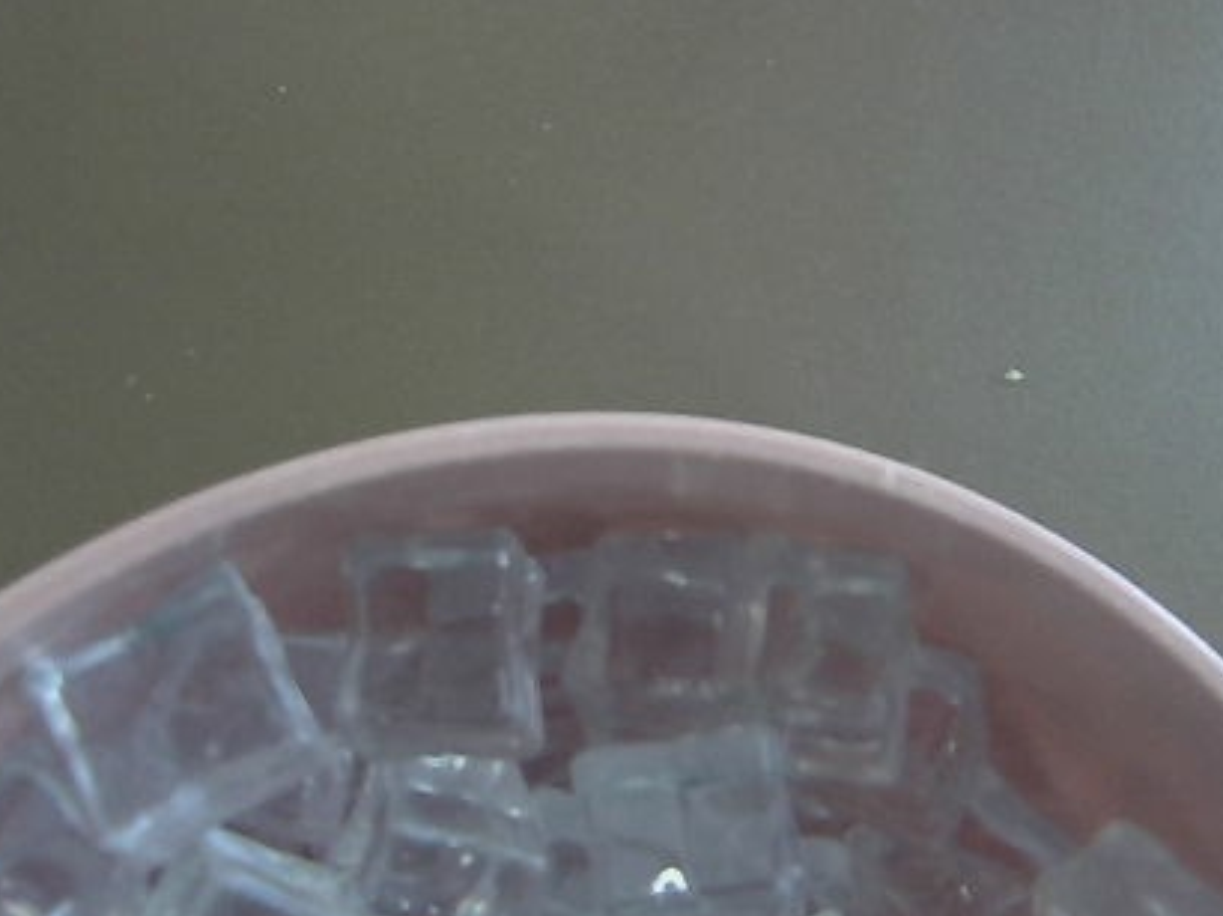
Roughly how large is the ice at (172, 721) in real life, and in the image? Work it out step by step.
True size ≈ 2.5 cm
Opposite edges: (73, 771), (284, 666)
Size in the image = √((284 − 73)² + (771 − 666)²) = 236 px
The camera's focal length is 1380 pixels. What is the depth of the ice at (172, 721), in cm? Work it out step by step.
Distance from the camera = focal length × true size / size in the image = 1380 × 2.5 / 236 = 14.6 cm
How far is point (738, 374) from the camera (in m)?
0.243
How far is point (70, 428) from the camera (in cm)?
21.9
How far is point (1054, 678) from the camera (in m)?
0.169
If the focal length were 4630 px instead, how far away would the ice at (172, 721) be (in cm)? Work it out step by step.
Distance from the camera = focal length × true size / size in the image = 4630 × 2.5 / 236 = 49.0 cm
